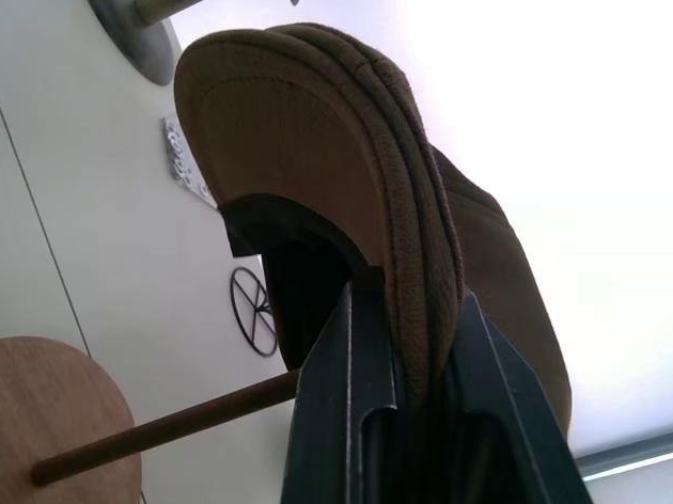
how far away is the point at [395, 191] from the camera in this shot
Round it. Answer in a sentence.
The point at [395, 191] appears at a camera distance of 3in.

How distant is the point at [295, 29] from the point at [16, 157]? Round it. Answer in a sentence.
distance from the point at [16, 157] to the point at [295, 29] is roughly 12in

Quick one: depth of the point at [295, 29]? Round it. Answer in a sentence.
The point at [295, 29] lies at roughly 3in from the camera.

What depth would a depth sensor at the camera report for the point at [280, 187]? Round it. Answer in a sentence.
The camera is separated from the point at [280, 187] by 5in.

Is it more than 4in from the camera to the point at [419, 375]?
No.

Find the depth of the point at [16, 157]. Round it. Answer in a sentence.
From where the picture was taken, the point at [16, 157] is about 11in away.

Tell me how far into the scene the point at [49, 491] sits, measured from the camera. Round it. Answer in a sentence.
The point at [49, 491] has a depth from the camera of 8in.

